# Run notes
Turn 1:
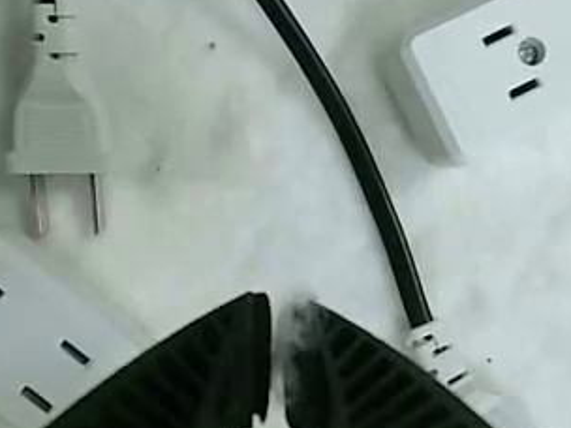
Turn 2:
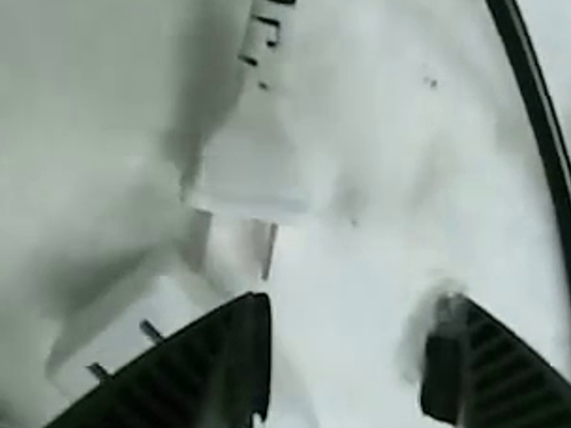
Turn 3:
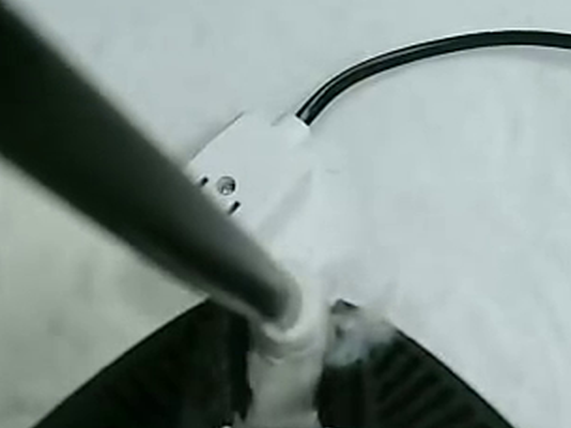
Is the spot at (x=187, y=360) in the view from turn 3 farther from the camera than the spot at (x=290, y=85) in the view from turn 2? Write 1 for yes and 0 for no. 0
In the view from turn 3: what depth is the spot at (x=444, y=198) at about 0.254 m
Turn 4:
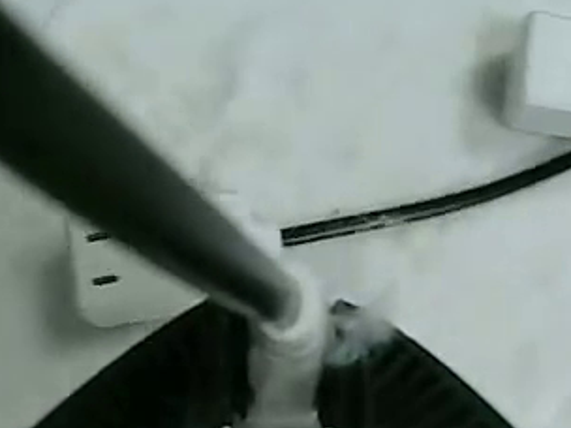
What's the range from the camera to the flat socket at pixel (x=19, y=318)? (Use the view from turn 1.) about 0.170 m
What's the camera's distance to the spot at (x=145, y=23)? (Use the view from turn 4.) about 0.272 m
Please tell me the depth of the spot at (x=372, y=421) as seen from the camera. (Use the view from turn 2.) about 0.171 m
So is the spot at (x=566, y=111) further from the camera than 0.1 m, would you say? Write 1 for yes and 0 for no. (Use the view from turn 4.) 1
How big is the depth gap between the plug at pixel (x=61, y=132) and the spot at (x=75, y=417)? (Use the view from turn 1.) about 0.072 m
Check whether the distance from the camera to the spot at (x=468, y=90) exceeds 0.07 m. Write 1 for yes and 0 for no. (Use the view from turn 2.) 1
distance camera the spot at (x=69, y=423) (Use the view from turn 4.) about 0.104 m
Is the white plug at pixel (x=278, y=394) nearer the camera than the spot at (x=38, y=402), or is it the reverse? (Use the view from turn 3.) the white plug at pixel (x=278, y=394)
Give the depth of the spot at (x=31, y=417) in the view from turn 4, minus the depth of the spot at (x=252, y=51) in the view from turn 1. 0.042 m
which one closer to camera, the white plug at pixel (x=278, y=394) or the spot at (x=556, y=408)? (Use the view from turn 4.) the white plug at pixel (x=278, y=394)
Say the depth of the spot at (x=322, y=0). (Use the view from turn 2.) about 0.157 m
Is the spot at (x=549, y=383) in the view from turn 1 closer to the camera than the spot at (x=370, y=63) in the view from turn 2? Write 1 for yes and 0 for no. 0
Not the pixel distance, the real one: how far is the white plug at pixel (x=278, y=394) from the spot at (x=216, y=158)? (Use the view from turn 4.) about 0.141 m
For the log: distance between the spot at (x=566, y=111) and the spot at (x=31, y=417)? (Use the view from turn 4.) about 0.167 m
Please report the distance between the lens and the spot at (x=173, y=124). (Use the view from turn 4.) about 0.259 m
